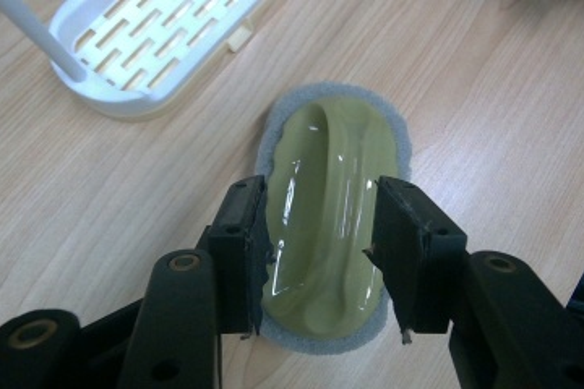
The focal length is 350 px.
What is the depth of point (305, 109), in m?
0.171
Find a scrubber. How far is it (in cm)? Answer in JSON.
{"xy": [334, 143], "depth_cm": 14.7}
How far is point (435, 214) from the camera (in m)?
0.082
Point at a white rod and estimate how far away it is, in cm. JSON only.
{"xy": [60, 54], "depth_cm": 14.8}
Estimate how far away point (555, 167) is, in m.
0.210
